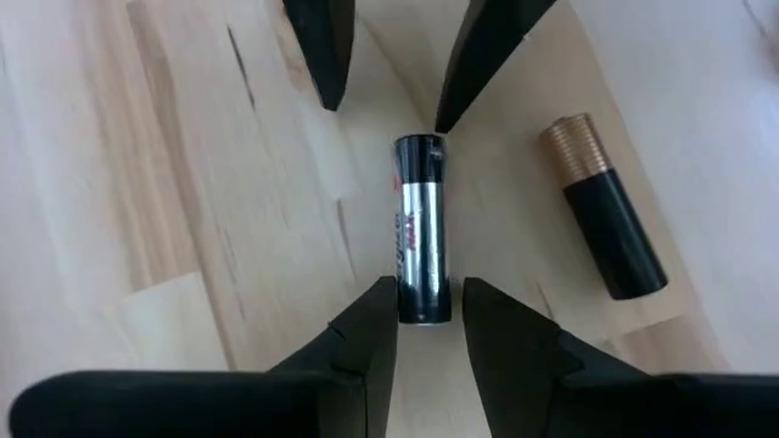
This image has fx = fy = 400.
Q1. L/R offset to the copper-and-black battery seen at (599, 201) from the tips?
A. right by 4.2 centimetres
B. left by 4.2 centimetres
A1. A

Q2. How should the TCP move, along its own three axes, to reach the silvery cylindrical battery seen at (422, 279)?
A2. Left by 0.2 centimetres / up by 0.7 centimetres / back by 0.6 centimetres.

